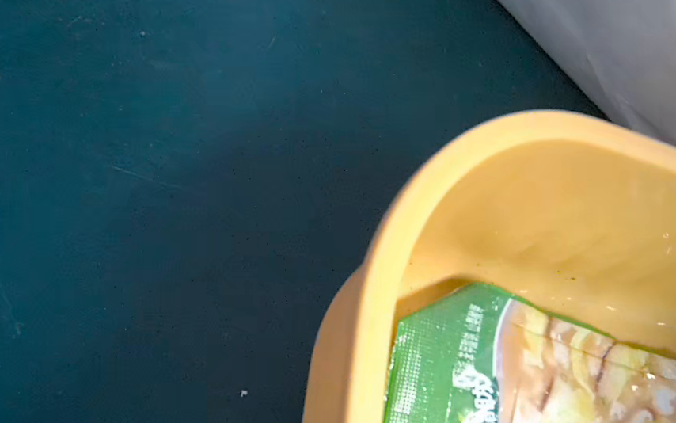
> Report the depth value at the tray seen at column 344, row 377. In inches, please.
3.2
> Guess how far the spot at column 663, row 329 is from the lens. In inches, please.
6.9
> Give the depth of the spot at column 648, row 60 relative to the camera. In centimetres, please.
21.9
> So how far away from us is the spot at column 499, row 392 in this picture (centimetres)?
14.2
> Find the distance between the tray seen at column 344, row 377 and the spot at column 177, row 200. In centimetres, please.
13.4
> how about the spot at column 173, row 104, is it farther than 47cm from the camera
no
